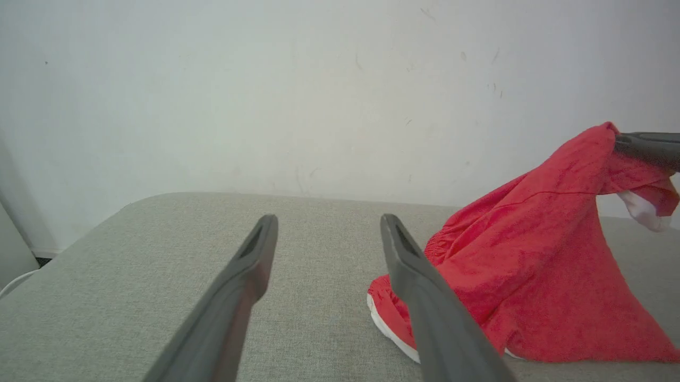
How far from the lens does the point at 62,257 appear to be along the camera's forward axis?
1.038ft

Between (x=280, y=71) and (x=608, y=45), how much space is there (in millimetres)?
645

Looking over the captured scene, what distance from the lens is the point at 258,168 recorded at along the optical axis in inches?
24.27

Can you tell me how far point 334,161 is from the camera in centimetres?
60.2

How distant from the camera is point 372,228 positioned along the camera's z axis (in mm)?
379

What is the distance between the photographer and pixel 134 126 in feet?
1.88

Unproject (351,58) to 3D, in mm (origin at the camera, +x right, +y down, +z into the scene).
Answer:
(24, -282, 499)

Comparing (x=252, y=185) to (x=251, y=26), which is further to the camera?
(x=252, y=185)

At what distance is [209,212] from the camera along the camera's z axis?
16.09 inches

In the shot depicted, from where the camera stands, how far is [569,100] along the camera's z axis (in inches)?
20.49

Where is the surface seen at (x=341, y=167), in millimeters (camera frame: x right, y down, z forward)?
(5, -83, 609)

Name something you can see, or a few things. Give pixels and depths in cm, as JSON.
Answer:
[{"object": "shorts", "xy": [531, 265], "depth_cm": 18.3}]

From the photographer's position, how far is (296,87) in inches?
20.76

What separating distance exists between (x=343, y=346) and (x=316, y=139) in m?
0.45

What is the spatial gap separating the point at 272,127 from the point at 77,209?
2.047ft

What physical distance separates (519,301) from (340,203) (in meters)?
0.31

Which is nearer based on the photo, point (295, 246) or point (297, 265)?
point (297, 265)
